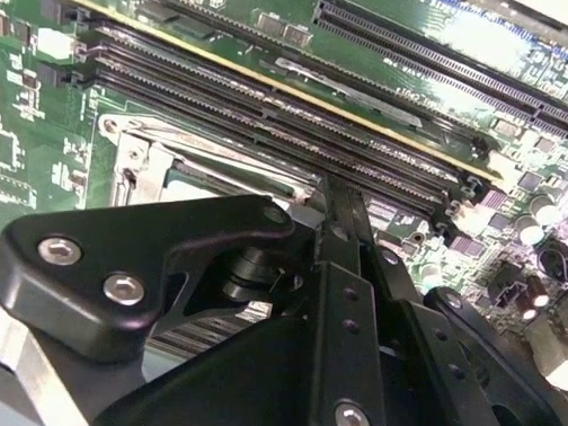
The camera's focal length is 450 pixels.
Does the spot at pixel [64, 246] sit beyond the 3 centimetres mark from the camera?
Yes
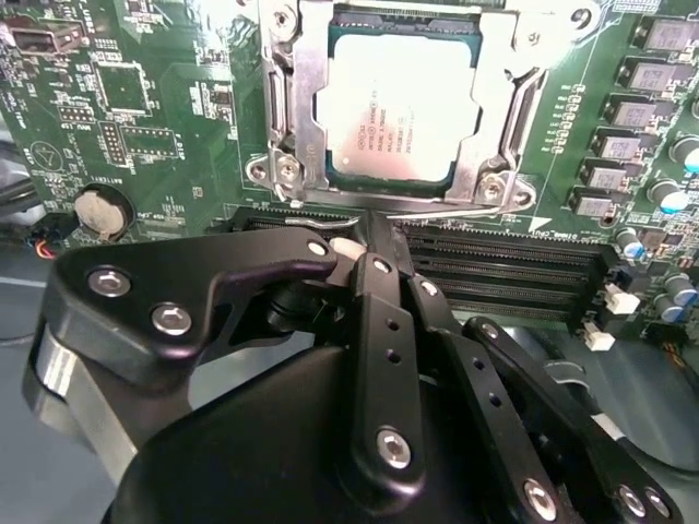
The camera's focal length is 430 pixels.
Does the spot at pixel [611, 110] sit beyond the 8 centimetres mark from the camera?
Yes
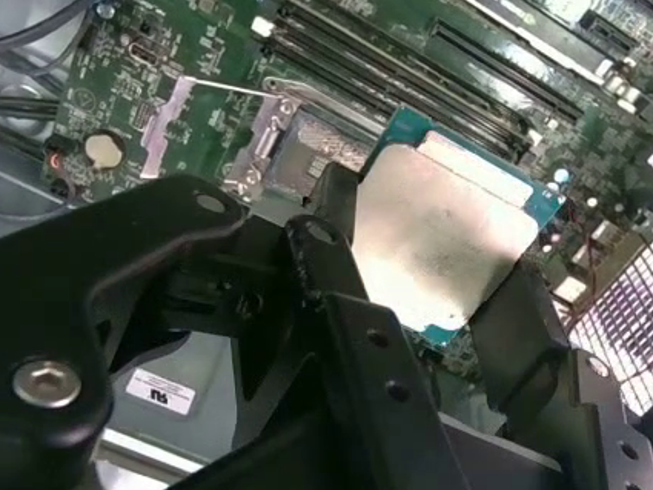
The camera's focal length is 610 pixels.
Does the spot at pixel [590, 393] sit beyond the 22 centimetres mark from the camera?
No
